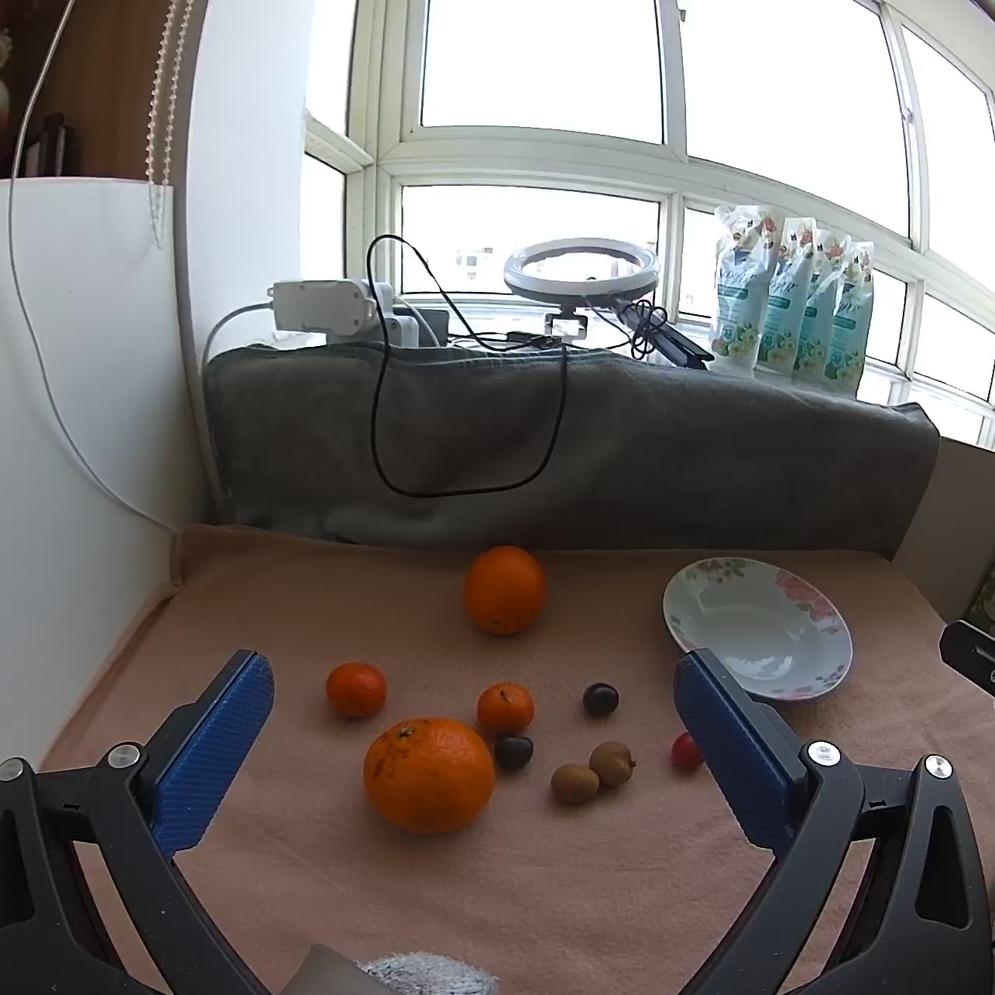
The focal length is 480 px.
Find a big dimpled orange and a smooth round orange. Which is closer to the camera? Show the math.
Big dimpled orange: pixel (427, 775), depth ≈ 21.0 cm
Smooth round orange: pixel (505, 588), depth ≈ 35.3 cm
Comparison: 21.0 < 35.3
Answer: big dimpled orange
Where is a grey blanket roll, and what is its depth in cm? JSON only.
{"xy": [639, 464], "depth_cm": 39.5}
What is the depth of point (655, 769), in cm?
25.7
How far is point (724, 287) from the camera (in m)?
0.52
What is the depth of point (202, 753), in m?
0.07
